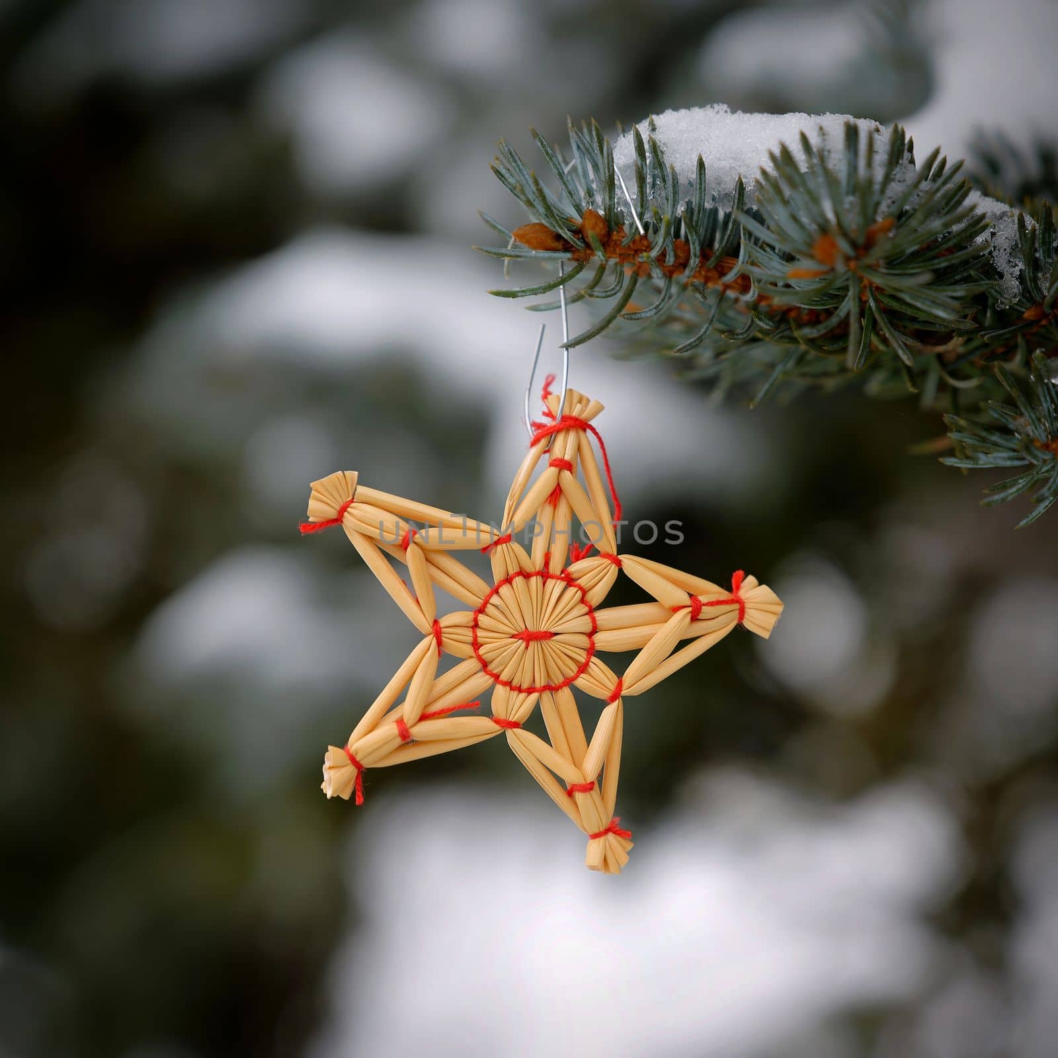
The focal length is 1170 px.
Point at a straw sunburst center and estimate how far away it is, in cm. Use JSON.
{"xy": [534, 632], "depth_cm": 17.4}
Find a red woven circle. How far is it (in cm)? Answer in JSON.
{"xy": [546, 578], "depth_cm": 17.5}
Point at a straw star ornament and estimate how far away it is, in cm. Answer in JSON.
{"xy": [526, 627], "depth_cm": 17.4}
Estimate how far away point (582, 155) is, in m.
0.16
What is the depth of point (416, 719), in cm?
17.1
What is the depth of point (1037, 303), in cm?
15.6
